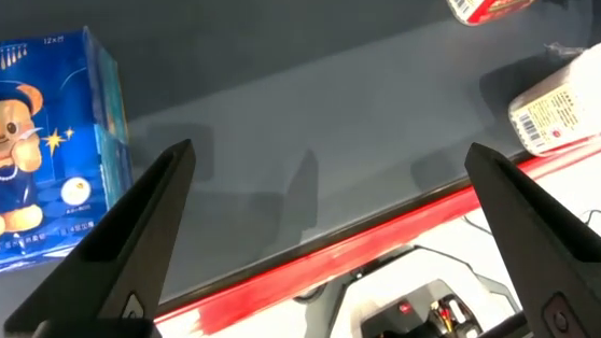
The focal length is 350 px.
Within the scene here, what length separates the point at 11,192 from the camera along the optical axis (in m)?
0.214

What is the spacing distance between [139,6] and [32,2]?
8.9 cm

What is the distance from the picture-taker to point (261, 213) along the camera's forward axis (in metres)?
0.272

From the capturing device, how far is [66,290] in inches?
2.86

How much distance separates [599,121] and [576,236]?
204mm

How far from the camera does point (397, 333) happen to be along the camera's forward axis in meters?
0.955

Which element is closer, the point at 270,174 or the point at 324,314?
the point at 270,174

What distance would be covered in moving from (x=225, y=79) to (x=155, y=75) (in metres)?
0.057

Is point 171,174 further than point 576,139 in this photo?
No

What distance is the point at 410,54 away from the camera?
314 millimetres

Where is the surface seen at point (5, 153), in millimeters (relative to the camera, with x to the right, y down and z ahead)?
(-181, -10, 219)

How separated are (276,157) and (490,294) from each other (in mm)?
976

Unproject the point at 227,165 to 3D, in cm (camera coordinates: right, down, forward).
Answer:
(-5.7, -0.3, 28.0)

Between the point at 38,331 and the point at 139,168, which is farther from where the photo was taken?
the point at 139,168

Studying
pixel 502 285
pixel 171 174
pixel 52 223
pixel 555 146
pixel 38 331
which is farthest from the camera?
pixel 502 285

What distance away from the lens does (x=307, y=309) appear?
1.182 meters

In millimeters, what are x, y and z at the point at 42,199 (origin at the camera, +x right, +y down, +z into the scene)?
(-155, 19, 214)

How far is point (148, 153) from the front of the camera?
10.94 inches

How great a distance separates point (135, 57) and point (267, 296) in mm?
223

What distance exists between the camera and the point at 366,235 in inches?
11.02

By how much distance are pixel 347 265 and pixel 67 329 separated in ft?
0.776

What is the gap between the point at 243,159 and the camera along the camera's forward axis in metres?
0.282

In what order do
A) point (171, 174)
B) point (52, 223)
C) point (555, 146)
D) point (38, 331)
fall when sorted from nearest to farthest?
point (38, 331) → point (171, 174) → point (52, 223) → point (555, 146)
